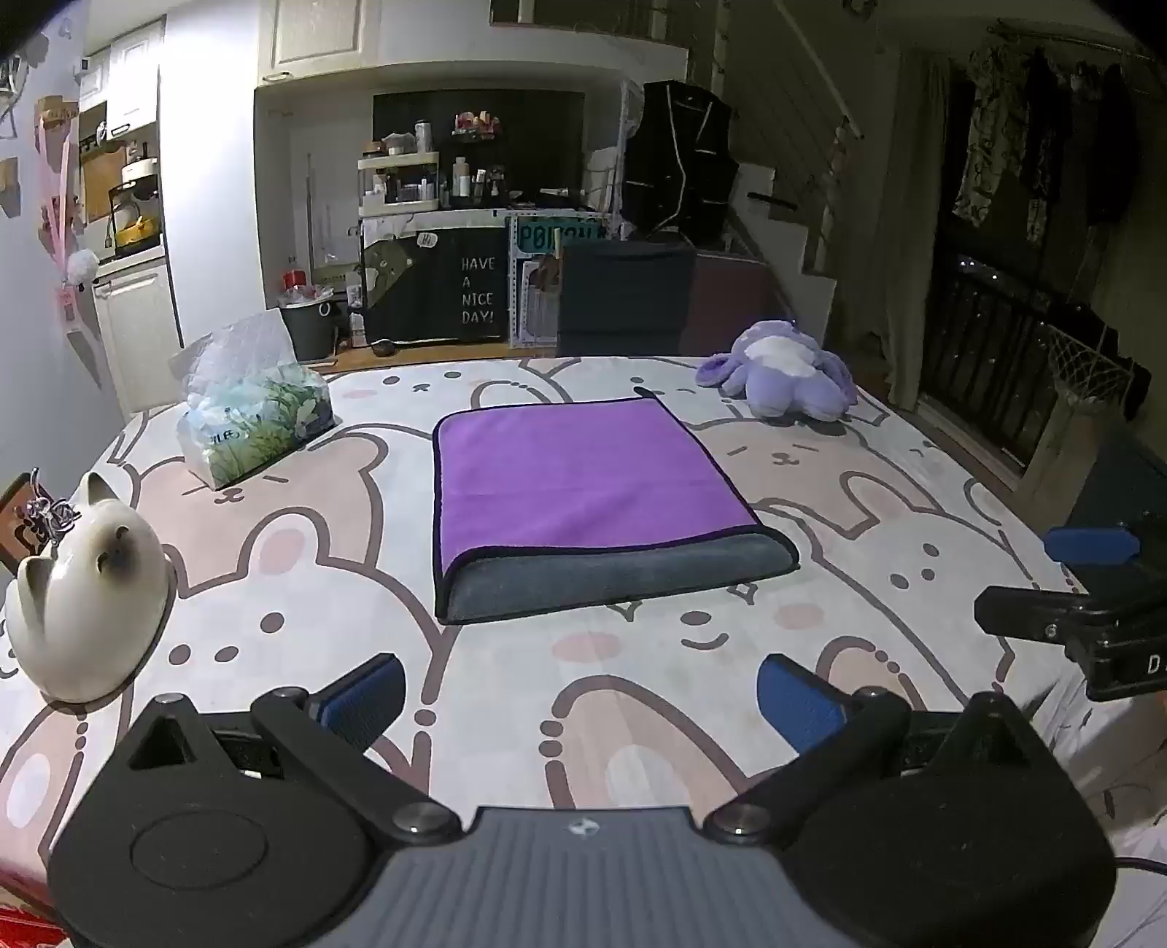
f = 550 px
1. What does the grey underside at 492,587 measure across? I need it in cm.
I'd say 3.9 cm.
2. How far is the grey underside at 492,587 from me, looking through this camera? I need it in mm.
The depth is 391 mm.
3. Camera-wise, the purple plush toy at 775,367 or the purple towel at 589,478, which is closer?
The purple towel is closer to the camera.
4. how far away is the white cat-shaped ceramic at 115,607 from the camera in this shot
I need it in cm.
It's about 28.6 cm away.
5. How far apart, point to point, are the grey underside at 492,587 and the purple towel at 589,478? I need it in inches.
Approximately 7.4 in.
